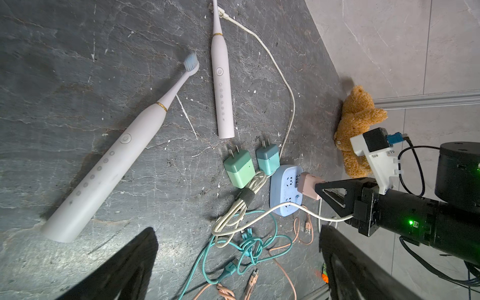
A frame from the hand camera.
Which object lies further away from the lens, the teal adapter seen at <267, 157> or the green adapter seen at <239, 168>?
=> The teal adapter
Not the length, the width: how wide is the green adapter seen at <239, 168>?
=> 4.5 centimeters
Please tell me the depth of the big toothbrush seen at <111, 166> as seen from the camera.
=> 15.3 centimeters
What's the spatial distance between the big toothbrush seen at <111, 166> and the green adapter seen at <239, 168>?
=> 15.8 centimeters
